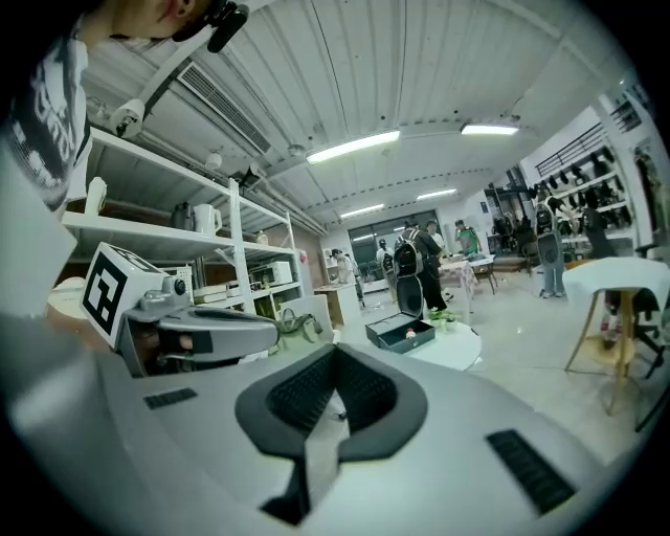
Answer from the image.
Query: Is the camera more than 2 ft away from point 273,128? (Y/N)
Result: Y
Query: Is point 252,246 nearer to the point the photo was taken from than point 312,142? (Y/N)
Result: Y
Query: Is point 313,340 less than 2 ft away from where the picture was taken? (Y/N)
Result: N
Query: Tell me how far into the scene point 274,329 sits, measured from the camera. Use feet.
Result: 0.4
